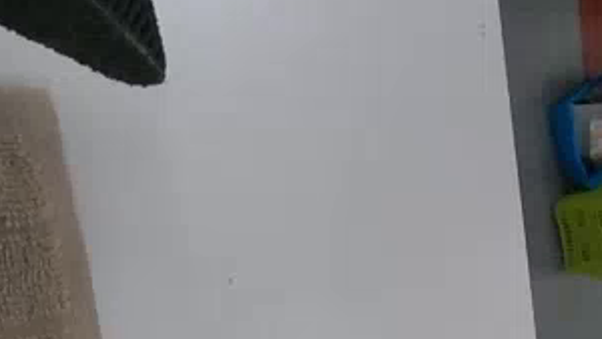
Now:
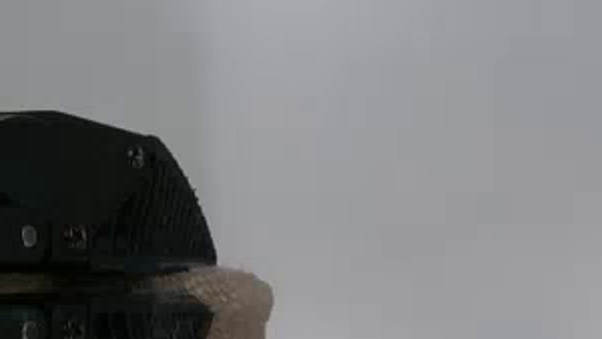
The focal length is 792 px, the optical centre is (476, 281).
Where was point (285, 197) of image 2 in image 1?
out of view
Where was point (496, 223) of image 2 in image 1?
[265, 129]
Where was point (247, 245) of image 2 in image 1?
out of view
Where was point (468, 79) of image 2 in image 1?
out of view
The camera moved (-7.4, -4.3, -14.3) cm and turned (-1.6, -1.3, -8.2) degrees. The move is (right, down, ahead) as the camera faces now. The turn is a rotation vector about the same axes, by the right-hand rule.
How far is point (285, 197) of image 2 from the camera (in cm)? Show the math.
Match in image 1: out of view, so can't triangulate
Depth by eye ≈ 32.8 cm
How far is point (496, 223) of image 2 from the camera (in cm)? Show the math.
Match in image 1: (265, 129)
Lens distortion: small
Corrected for the turn = (265, 129) rotated by (1.6, 1.3, 8.2) degrees = (308, 80)
Parallax in x = 308 - 496 = -188 px
Pixels from centre = 308 - 476 = -168 px
Depth = (focal length × move right - pixels from centre × move ahead) / parallax = (792 × (-7.4) - (-168) × (-14.3)) / (-188) = (-5860.8 - 2402.4) / (-188) = -8263.2 / (-188) = 44.0 cm
